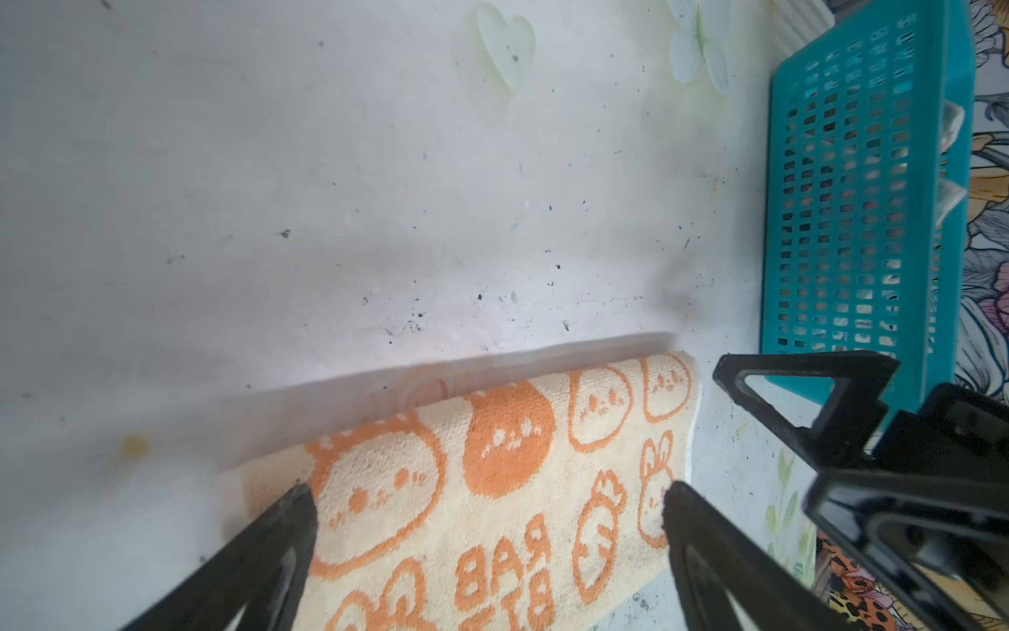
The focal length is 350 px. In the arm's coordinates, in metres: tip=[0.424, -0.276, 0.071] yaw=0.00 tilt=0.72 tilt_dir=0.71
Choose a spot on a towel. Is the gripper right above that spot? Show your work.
Towel: at (488, 502)
Spot straight below the gripper: (423, 451)
Offset right in the image ≈ 0.033 m
Offset up in the image ≈ -0.032 m
Image right, in the arm's axes = (cos(yaw), sin(yaw)) = (cos(0.00), sin(0.00)) = (1.000, 0.000)
Image up, in the arm's axes = (-sin(yaw), cos(yaw)) = (0.000, 1.000)
Move = offset right × image right + offset up × image up = 0.033 × (1.000, 0.000) + (-0.032) × (0.000, 1.000) = (0.033, -0.032) m
New position = tip + move = (0.424, -0.276) + (0.033, -0.032) = (0.457, -0.308) m
Distance to move = √(0.033² + (-0.032)²) = 0.046 m
Lined up (within 0.02 m)? 0.046 ≥ 0.02, so no
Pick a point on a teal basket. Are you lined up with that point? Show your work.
Teal basket: at (863, 270)
Spot straight below the gripper: (423, 451)
Offset right in the image ≈ 0.336 m
Offset up in the image ≈ 0.069 m
Image right, in the arm's axes = (cos(yaw), sin(yaw)) = (cos(0.00), sin(0.00)) = (1.000, 0.000)
Image up, in the arm's axes = (-sin(yaw), cos(yaw)) = (0.000, 1.000)
Move = offset right × image right + offset up × image up = 0.336 × (1.000, 0.000) + 0.069 × (0.000, 1.000) = (0.336, 0.069) m
New position = tip + move = (0.424, -0.276) + (0.336, 0.069) = (0.760, -0.207) m
Distance to move = √(0.336² + 0.069²) = 0.343 m
Lined up (within 0.02 m)? 0.343 ≥ 0.02, so no
